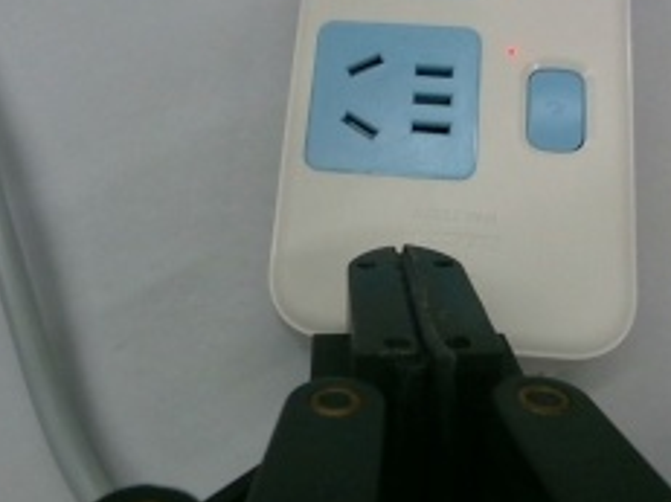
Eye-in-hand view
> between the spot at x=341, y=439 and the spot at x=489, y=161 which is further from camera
spot at x=489, y=161
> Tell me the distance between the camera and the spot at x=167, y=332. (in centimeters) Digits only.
15.0
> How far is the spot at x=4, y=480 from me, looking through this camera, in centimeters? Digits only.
14.4
